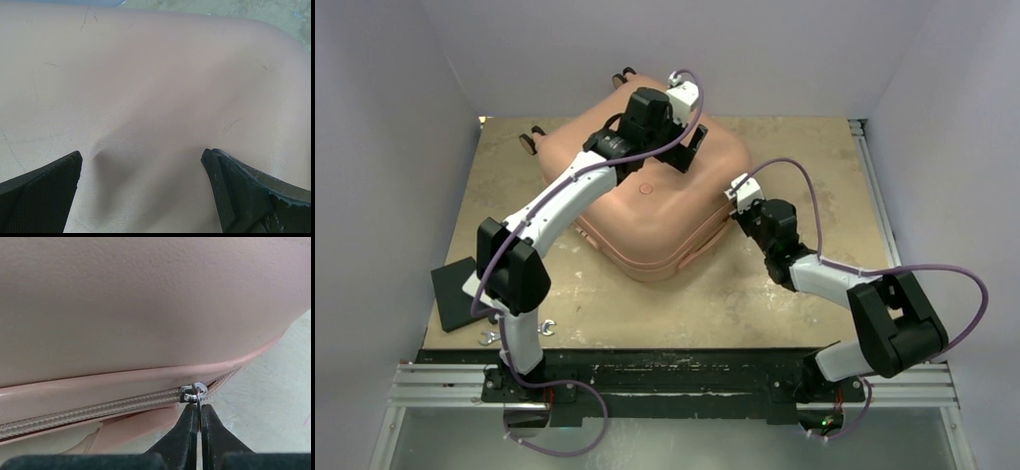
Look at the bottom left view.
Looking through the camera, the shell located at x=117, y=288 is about 6.6 cm away.
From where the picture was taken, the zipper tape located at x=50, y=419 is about 10.6 cm away.
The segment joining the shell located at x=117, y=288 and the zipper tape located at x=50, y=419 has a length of 6.1 cm.
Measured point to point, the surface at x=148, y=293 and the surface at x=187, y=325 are 1.7 cm apart.
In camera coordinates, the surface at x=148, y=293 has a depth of 7.0 cm.
